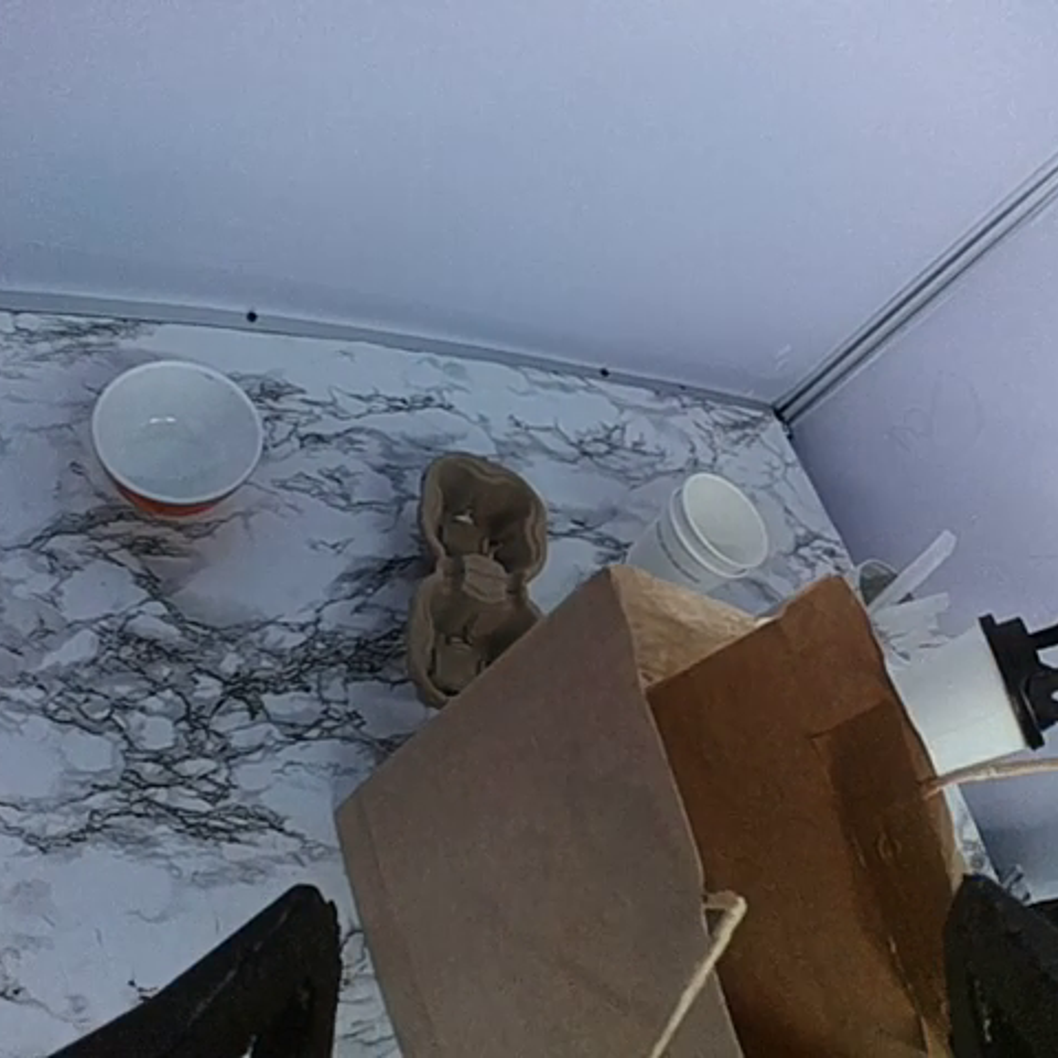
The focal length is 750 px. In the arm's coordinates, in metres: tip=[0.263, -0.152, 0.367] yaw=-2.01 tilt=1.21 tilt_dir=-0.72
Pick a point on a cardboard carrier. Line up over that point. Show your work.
Cardboard carrier: pixel (543, 926)
Spot straight below the gripper: (250, 985)
Error right in the picture ~ 0.062 m
Error up in the picture ~ 0.026 m
Picture right, in the arm's axes = (cos(yaw), sin(yaw)) = (cos(-2.01), sin(-2.01)) = (-0.425, -0.905)
Picture up, in the arm's axes = (-sin(yaw), cos(yaw)) = (0.905, -0.425)
Move = error right * picture right + error up * picture up = 0.062 * (-0.425, -0.905) + 0.026 * (0.905, -0.425) = (-0.003, -0.067) m
Target = tip + move = (0.263, -0.152) + (-0.003, -0.067) = (0.260, -0.219) m
Distance to move = sqrt((-0.003)**2 + (-0.067)**2) = 0.067 m
Lined up already (within 0.02 m)? 0.067 >= 0.02, so no
